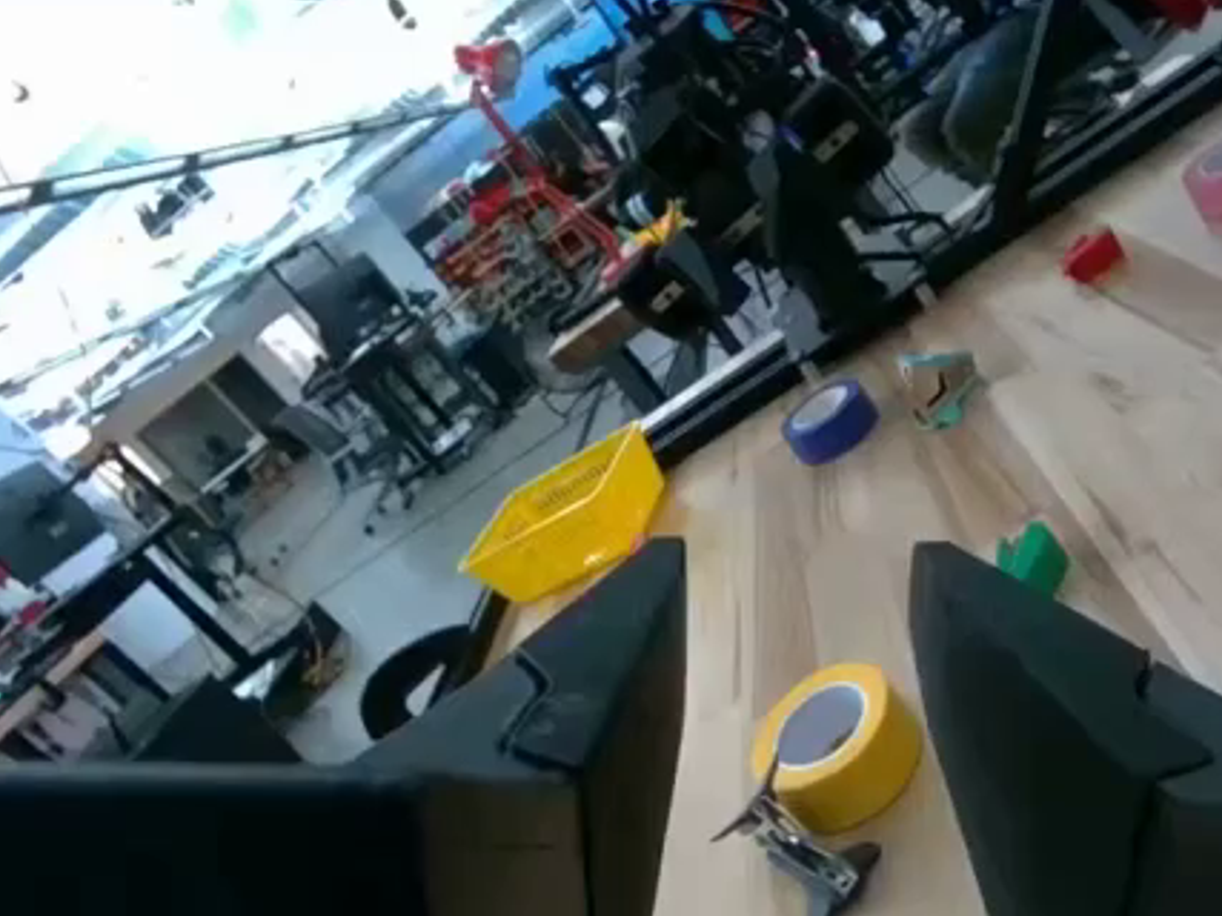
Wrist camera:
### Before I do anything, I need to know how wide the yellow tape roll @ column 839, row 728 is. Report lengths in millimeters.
55 mm

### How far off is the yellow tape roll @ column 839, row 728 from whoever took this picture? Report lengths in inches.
13.8 in

